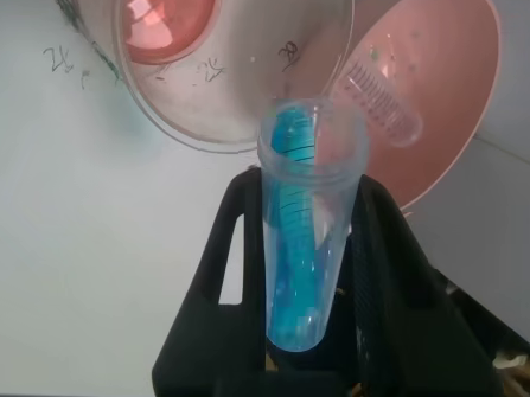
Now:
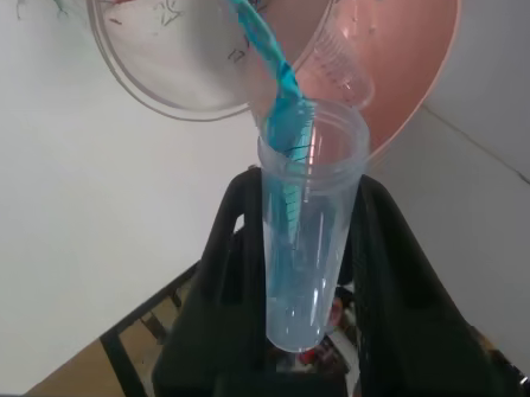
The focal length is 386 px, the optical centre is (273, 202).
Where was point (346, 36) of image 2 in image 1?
[386, 74]
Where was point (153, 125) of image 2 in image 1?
[203, 175]
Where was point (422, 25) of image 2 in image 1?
[463, 53]
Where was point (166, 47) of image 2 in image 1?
[211, 102]
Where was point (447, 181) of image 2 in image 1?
[522, 217]
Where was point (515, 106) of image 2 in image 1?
out of view
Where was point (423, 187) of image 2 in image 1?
[496, 226]
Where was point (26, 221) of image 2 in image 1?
[91, 271]
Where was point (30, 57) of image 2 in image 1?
[92, 120]
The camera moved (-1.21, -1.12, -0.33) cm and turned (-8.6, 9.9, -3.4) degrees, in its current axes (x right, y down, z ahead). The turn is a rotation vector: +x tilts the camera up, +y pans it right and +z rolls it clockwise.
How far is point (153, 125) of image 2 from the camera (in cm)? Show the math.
Match in image 1: (203, 175)
Lens distortion: small
Without the rotation = (203, 175) rotated by (8.6, -9.9, 3.4) degrees = (132, 106)
Shift in x = 132 - 153 = -21 px
Pixels from centre = 132 - 273 = -141 px
Depth = (focal length * move right - pixels from centre * move ahead) / shift = (386 * (-1.21) - (-141) * (-0.33)) / (-21) = (-467.06 - 46.53) / (-21) = -513.59 / (-21) = 24.5 cm
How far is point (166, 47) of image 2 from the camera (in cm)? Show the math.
Match in image 1: (211, 102)
Lens distortion: small
Without the rotation = (211, 102) rotated by (8.6, -9.9, 3.4) degrees = (143, 25)
Shift in x = 143 - 166 = -23 px
Pixels from centre = 143 - 273 = -130 px
Depth = (focal length * move right - pixels from centre * move ahead) / shift = (386 * (-1.21) - (-130) * (-0.33)) / (-23) = (-467.06 - 42.9) / (-23) = -509.96 / (-23) = 22.2 cm
